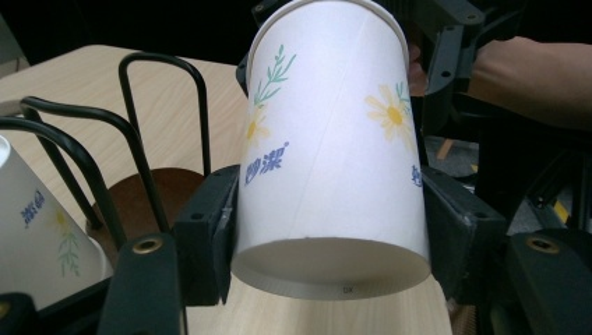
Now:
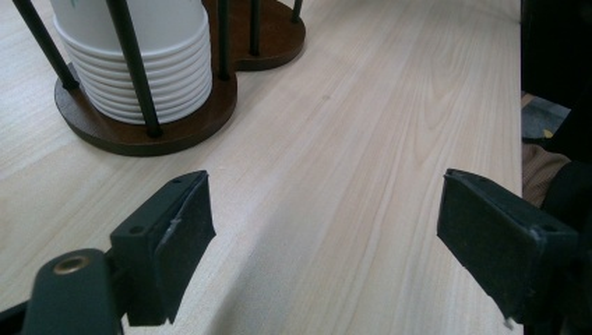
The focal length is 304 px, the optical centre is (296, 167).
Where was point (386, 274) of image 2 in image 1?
out of view
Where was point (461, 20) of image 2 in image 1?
hidden
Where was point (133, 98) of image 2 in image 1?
out of view
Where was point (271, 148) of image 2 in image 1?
out of view
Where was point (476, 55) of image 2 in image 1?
hidden
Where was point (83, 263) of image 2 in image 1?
on the gripper
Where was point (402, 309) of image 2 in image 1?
out of view
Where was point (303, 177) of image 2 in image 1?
out of view
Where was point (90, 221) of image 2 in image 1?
out of view
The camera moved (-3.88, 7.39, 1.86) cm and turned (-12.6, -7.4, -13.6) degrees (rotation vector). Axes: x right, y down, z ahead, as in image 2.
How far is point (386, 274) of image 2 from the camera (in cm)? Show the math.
Same point in image 1: out of view, so can't triangulate
Depth by eye ≈ 15.5 cm
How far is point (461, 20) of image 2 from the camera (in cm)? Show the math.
Same point in image 1: hidden, so can't triangulate
Depth by eye ≈ 35.5 cm
